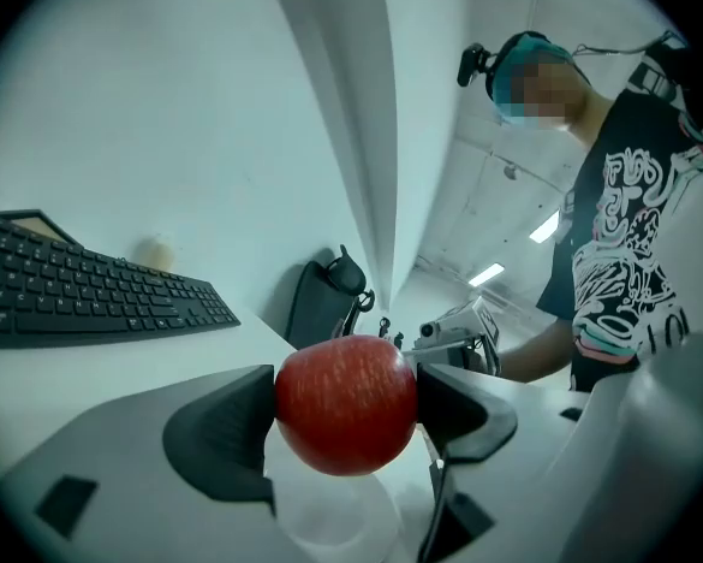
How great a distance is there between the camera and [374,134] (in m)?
0.55

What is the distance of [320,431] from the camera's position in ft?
0.26

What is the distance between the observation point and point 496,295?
3857mm

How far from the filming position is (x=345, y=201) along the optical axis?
2.520ft

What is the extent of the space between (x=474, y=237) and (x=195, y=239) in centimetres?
378.5

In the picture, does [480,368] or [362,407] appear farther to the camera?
[480,368]

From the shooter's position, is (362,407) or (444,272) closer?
(362,407)

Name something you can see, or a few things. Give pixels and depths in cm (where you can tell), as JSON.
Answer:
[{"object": "white plate", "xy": [326, 528]}, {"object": "apple", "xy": [346, 406], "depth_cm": 8.2}]

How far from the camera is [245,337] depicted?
337 mm

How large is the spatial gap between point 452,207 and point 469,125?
1.40 metres

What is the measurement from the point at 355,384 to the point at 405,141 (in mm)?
809

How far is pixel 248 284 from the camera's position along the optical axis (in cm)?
51.6

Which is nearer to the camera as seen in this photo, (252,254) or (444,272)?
(252,254)

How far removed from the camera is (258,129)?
306mm

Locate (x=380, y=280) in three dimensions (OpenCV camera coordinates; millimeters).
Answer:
(389, -8, 2429)

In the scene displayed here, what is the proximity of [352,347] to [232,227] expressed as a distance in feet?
1.45

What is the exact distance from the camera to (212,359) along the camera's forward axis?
0.682 feet

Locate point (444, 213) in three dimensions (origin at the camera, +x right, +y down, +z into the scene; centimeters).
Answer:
(162.9, -119.4, 288.8)
